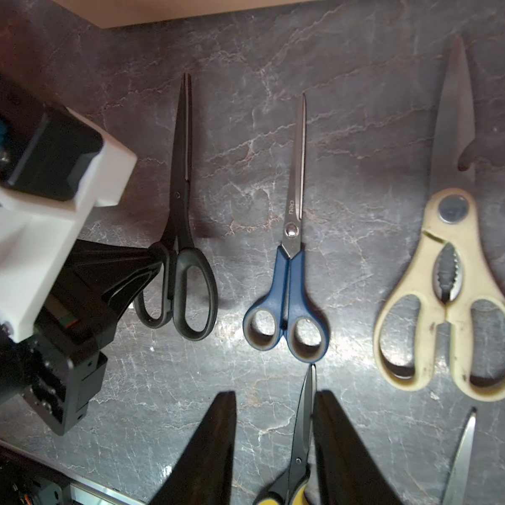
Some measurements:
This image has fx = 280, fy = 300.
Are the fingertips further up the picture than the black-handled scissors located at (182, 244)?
no
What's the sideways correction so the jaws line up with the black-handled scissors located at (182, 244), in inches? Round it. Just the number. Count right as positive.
-3
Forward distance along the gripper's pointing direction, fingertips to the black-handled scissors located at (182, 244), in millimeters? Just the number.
135
